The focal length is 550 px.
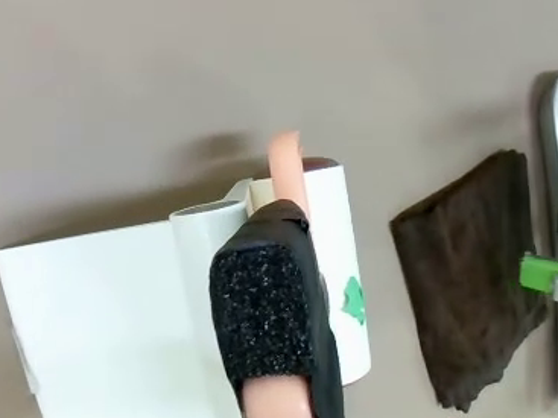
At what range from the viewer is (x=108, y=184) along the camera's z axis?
260mm

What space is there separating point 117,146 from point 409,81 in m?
0.21

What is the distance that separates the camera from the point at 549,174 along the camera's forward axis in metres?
0.46

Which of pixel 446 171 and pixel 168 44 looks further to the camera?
pixel 446 171

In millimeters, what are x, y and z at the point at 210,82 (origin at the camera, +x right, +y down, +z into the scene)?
(-37, -71, 303)

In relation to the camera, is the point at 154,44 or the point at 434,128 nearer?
the point at 154,44

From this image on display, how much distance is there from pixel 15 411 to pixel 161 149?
14.9cm

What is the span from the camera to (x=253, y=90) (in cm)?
32.0

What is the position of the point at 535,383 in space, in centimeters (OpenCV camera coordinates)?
(25.9, 16.3, 48.7)

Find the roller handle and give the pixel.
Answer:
(279,345)

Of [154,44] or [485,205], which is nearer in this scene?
[154,44]

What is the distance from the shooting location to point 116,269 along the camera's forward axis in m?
0.19

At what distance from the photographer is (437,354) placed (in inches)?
15.09

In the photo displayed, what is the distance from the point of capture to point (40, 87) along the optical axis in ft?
0.78

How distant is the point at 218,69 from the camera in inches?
12.07

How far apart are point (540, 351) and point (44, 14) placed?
506 mm

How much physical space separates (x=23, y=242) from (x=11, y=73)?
3.11 inches

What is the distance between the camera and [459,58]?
1.303 feet
